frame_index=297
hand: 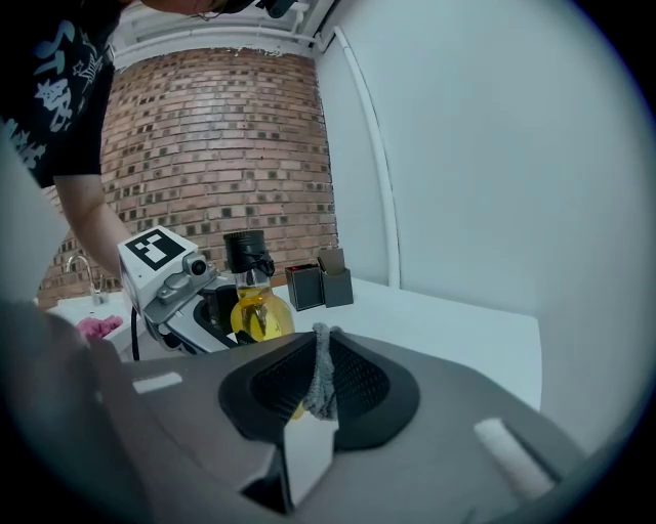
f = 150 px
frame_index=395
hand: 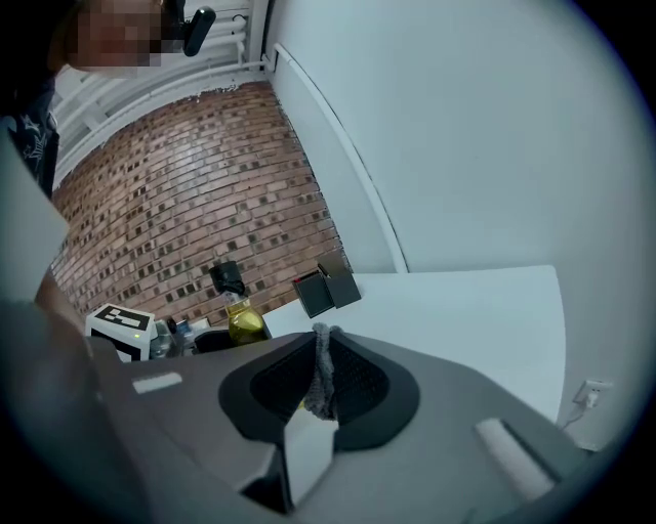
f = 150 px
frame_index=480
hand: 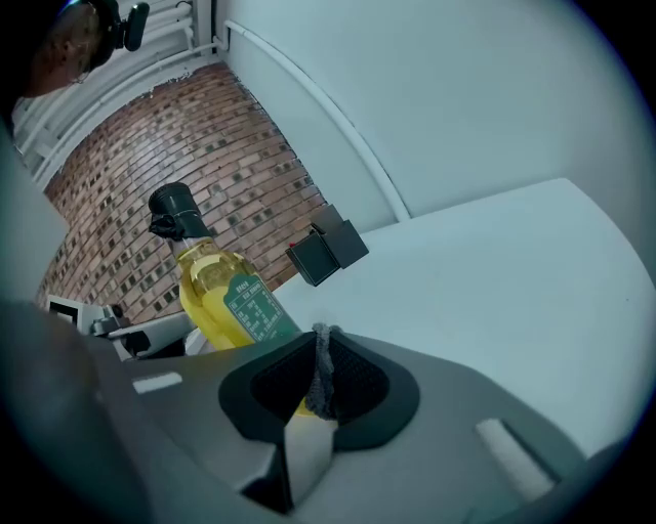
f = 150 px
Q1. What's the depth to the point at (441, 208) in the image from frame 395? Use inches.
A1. 13.1

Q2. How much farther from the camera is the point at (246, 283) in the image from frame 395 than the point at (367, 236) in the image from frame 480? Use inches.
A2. 6.5

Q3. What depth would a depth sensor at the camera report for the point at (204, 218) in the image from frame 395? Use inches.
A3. 25.9

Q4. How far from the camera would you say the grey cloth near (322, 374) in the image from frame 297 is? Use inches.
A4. 3.7

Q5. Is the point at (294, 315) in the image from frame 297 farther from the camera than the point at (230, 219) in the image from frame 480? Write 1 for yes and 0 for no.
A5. 0

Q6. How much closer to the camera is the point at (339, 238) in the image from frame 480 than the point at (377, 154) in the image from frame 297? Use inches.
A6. 4.5

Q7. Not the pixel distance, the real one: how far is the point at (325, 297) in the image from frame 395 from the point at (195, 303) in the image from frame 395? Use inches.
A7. 26.2

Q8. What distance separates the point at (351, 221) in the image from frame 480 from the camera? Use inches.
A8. 28.2

